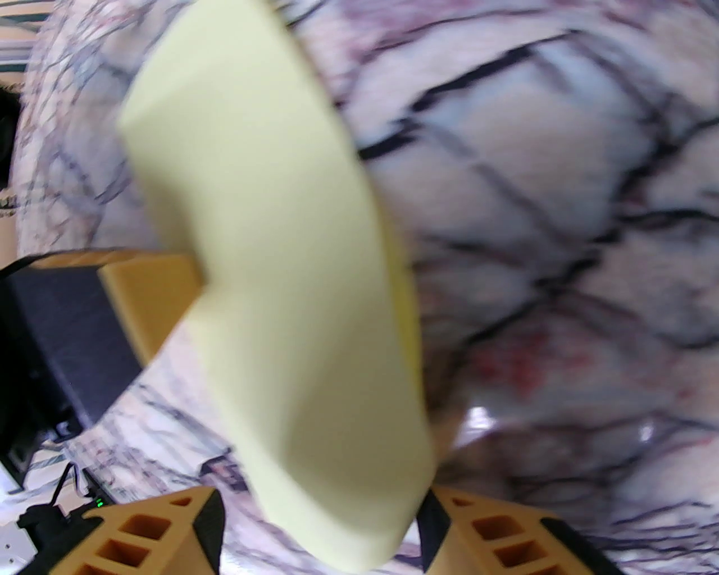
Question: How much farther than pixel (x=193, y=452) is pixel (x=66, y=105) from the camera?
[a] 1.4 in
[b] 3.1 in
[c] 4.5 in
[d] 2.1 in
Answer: [d] 2.1 in

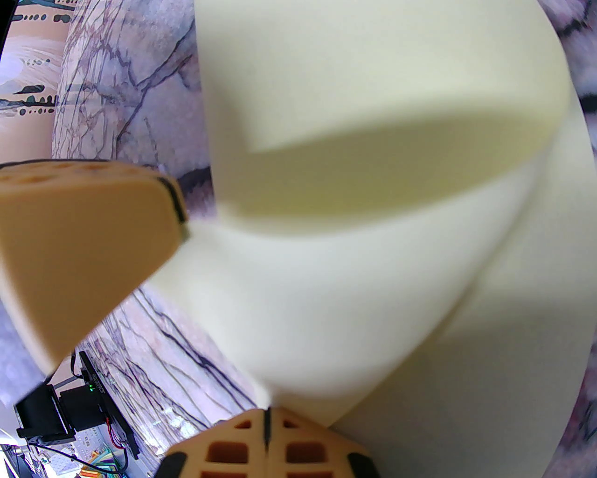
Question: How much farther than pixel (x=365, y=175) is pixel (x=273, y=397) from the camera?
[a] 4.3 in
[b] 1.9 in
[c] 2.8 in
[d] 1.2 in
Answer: [d] 1.2 in

